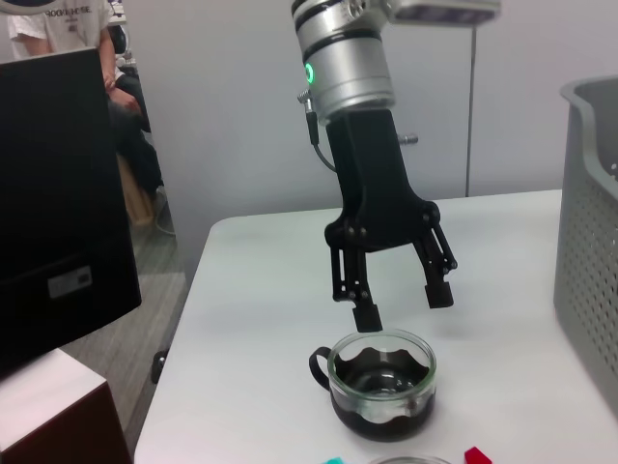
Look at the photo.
[INFO] point (409, 412) camera depth: 0.384 meters.
[INFO] point (216, 225) depth from viewpoint: 0.728 meters.
[INFO] point (36, 43) depth estimate: 2.434 meters.
